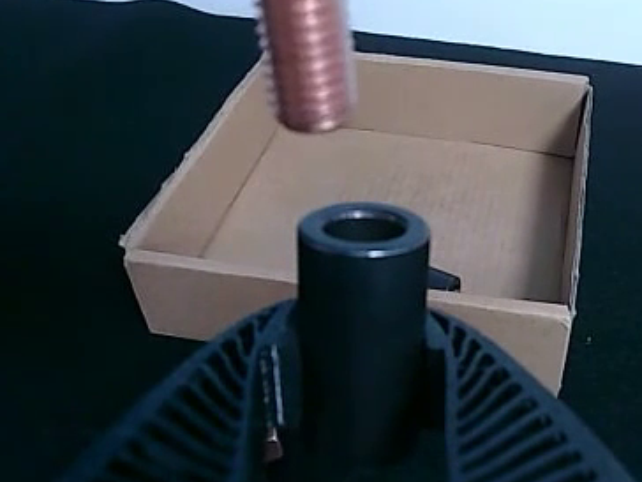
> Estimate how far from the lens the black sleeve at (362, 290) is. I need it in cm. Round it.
Roughly 11 cm.
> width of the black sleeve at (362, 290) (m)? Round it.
It's about 0.02 m across.
